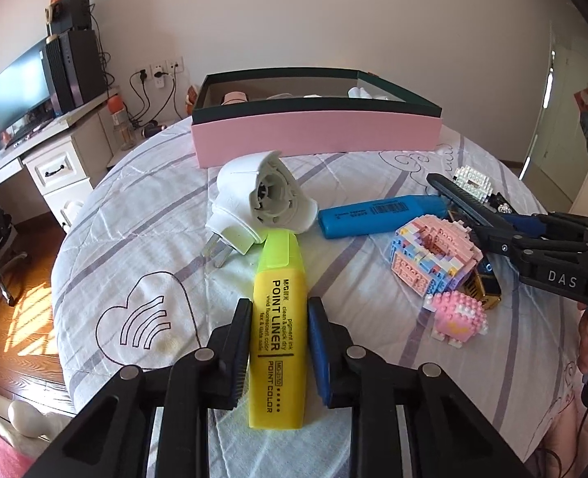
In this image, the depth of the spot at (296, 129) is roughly 22.4 centimetres.
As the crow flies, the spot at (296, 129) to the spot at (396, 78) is 149.3 centimetres.
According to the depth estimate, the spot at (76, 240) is 15.2 centimetres from the camera.
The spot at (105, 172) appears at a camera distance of 84.4 centimetres.
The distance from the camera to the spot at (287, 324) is 10.3 centimetres.
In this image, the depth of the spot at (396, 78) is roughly 124.3 centimetres.
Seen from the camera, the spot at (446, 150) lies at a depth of 27.8 centimetres.
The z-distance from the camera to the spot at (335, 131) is 23.4 centimetres.
